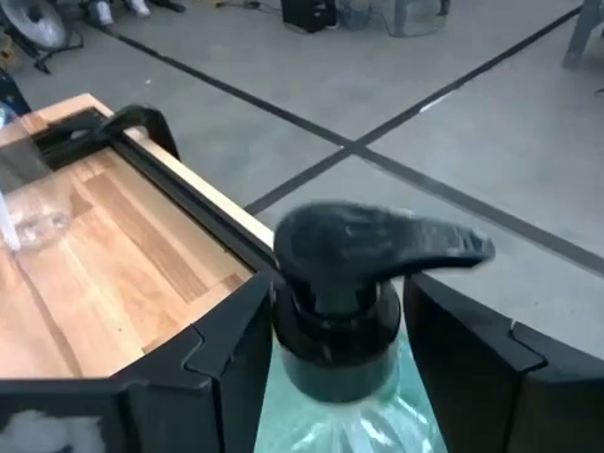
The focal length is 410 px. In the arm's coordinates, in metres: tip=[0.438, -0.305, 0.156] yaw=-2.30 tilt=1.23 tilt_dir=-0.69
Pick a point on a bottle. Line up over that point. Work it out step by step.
Bottle: at (329, 383)
Spot straight below the gripper: below the image
Offset right in the image ≈ -0.007 m
Offset up in the image ≈ -0.024 m, after correcting for the viewing angle (in raw pixels, the point is above the landing spot)
Image right, in the arm's axes = (cos(yaw), sin(yaw)) = (cos(-2.30), sin(-2.30)) = (-0.666, -0.746)
Image up, in the arm's axes = (-sin(yaw), cos(yaw)) = (0.746, -0.666)
Move = offset right * image right + offset up * image up = -0.007 * (-0.666, -0.746) + (-0.024) * (0.746, -0.666) = (-0.013, 0.021) m
Goal = tip + move = (0.438, -0.305) + (-0.013, 0.021) = (0.425, -0.284) m
Length of the move = sqrt((-0.013)^2 + 0.021^2) = 0.025 m
Lined up to begin with (within 0.02 m)? 0.025 >= 0.02, so no
